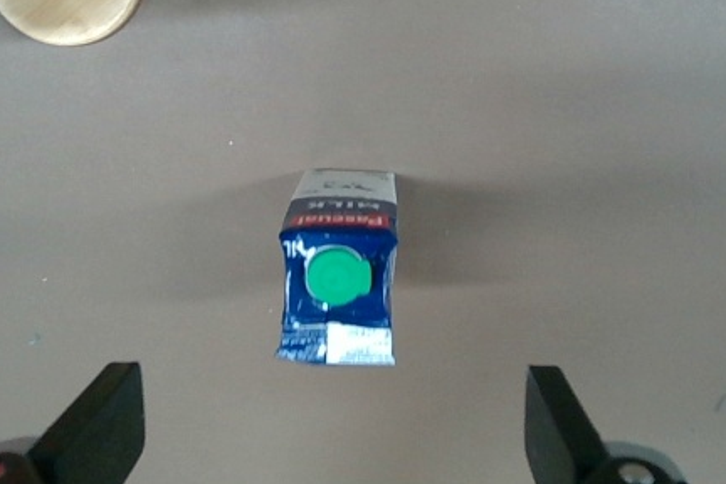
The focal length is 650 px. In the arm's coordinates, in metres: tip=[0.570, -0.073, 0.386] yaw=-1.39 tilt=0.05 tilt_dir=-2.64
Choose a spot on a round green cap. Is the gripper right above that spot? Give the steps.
Round green cap: pixel (338, 273)
Going straight down, the gripper lands at: (352, 198)
Offset right in the picture ≈ -0.007 m
Offset up in the picture ≈ -0.028 m
Picture right, in the arm's axes = (cos(yaw), sin(yaw)) = (cos(-1.39), sin(-1.39)) = (0.180, -0.984)
Picture up, in the arm's axes = (-sin(yaw), cos(yaw)) = (0.984, 0.180)
Move = offset right × picture right + offset up × picture up = -0.007 × (0.180, -0.984) + (-0.028) × (0.984, 0.180) = (-0.029, 0.002) m
New position = tip + move = (0.570, -0.073) + (-0.029, 0.002) = (0.541, -0.071) m
Distance to move = √((-0.029)² + 0.002²) = 0.029 m
Lined up (within 0.02 m)? 0.029 ≥ 0.02, so no
